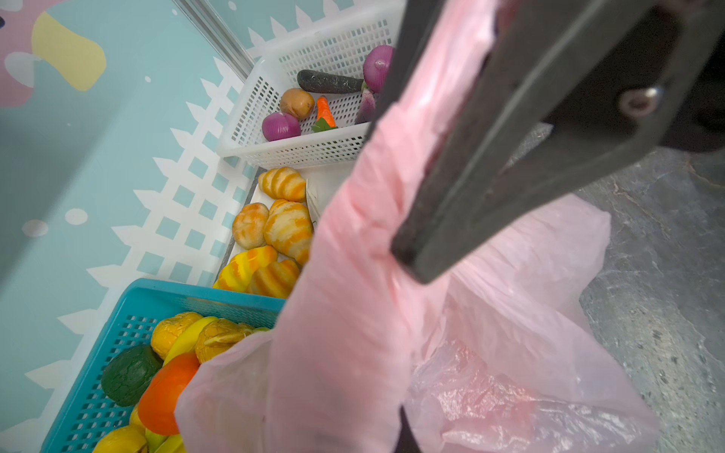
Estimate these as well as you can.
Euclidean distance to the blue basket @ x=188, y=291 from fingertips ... 333 millimetres
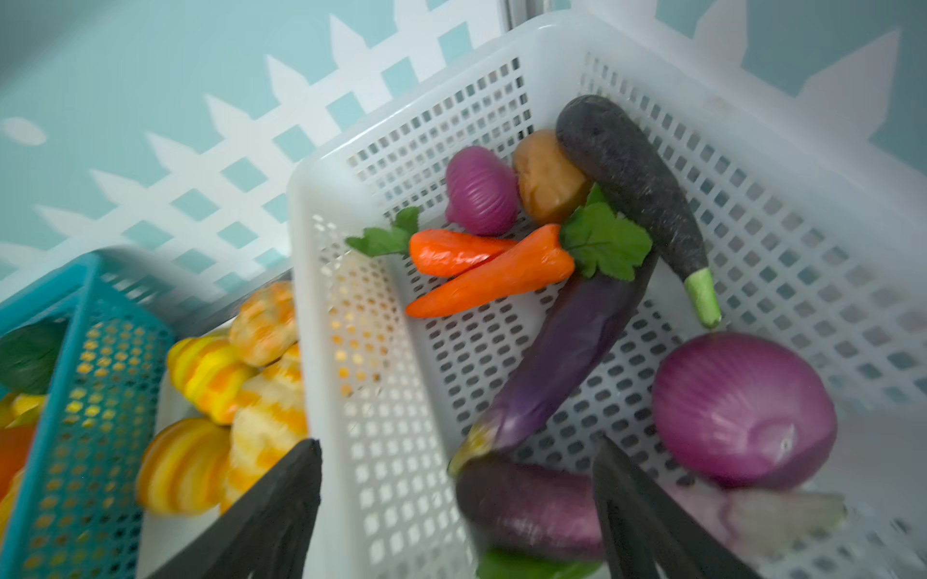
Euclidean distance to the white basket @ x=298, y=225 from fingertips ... 203 millimetres
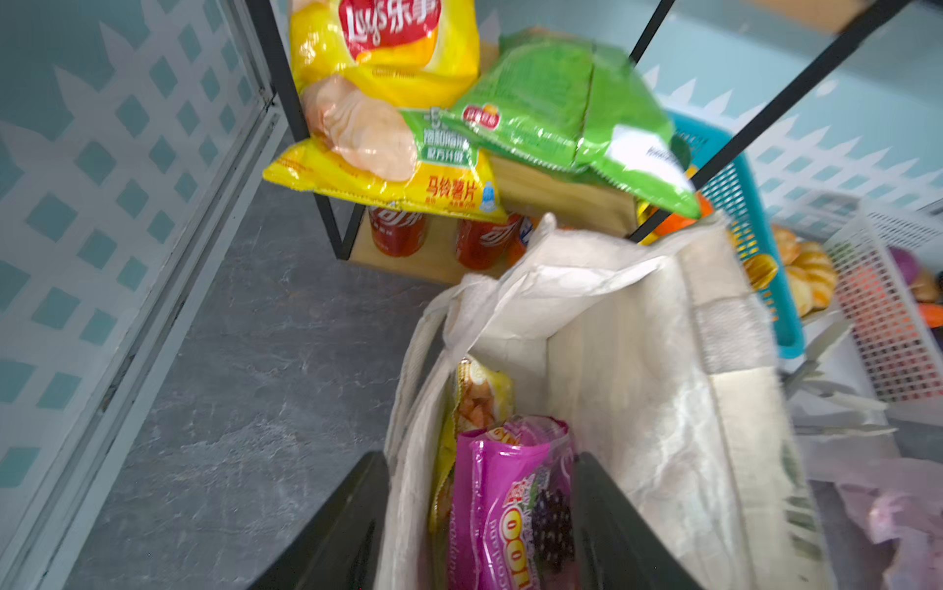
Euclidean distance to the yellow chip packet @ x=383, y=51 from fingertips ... 258 millimetres
